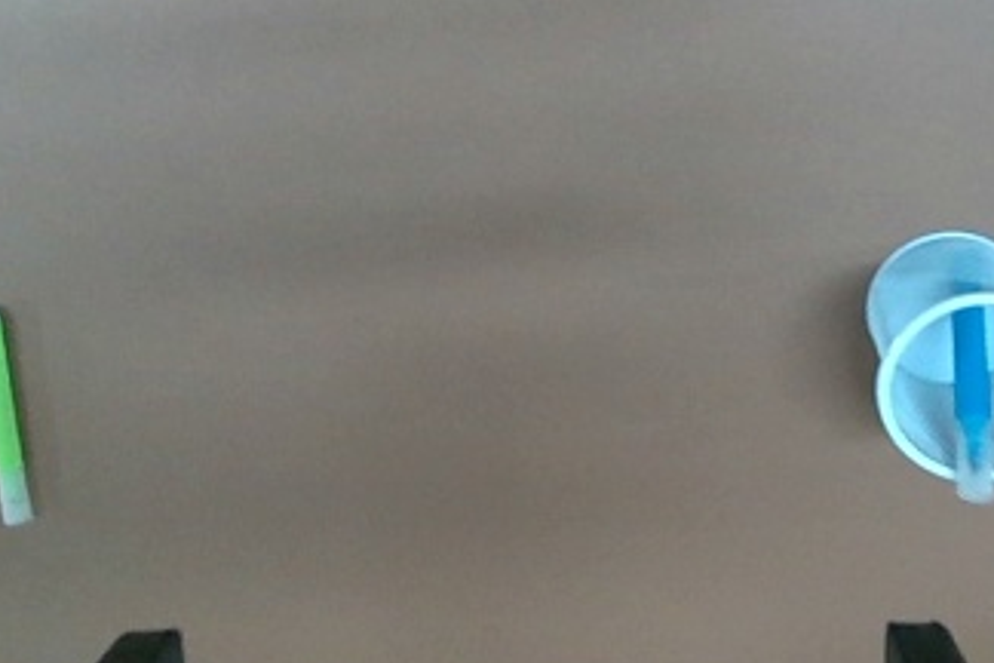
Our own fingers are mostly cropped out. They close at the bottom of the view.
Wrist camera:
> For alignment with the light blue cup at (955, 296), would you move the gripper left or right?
right
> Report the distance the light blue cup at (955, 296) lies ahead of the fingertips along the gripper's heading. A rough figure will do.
14 inches
